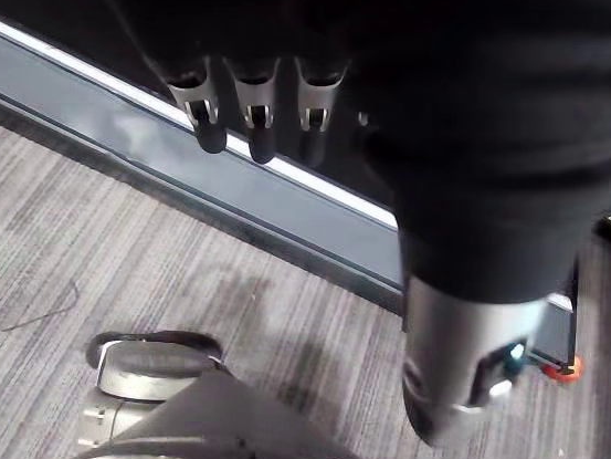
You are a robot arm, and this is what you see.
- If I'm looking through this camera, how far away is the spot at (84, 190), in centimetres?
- 54.4 centimetres.
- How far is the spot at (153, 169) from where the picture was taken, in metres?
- 0.451 metres.
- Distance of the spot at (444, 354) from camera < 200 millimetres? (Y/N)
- Y.
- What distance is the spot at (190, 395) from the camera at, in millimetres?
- 226 millimetres.
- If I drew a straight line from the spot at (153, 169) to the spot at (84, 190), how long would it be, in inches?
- 7.1 inches.
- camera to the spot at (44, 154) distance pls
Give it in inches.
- 21.7 inches.
